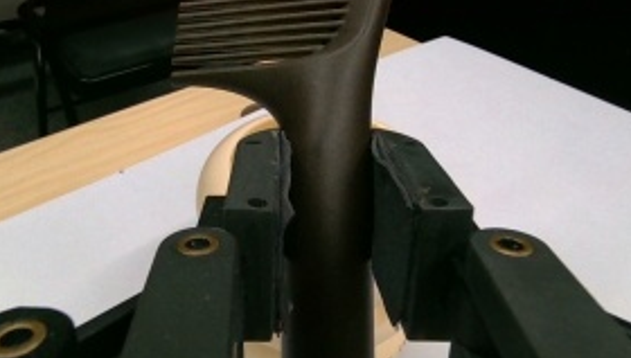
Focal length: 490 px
The point at (325, 300) appears at a camera distance of 3.6 inches.
The depth at the dark comb near (327, 197) is 3.7 inches.
The dark comb near (327, 197) and the point at (623, 133) sit about 16.9 inches from each other.
